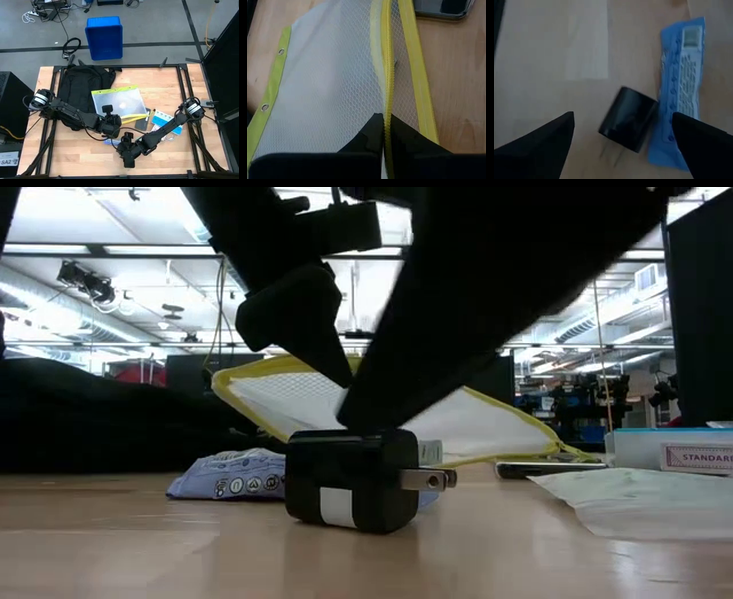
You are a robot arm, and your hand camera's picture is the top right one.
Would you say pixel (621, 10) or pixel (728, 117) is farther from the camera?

Pixel (621, 10)

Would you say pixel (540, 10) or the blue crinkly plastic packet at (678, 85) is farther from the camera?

Pixel (540, 10)

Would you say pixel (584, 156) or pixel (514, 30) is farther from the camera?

Pixel (514, 30)

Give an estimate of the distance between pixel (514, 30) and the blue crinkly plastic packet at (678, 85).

Approx. 17.7 centimeters

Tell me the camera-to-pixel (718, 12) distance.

Approx. 16.8 centimeters

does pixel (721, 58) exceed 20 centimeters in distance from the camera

Nope

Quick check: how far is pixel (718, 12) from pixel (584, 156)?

Approx. 19.2 centimeters

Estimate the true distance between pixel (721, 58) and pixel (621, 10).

Approx. 11.0 centimeters

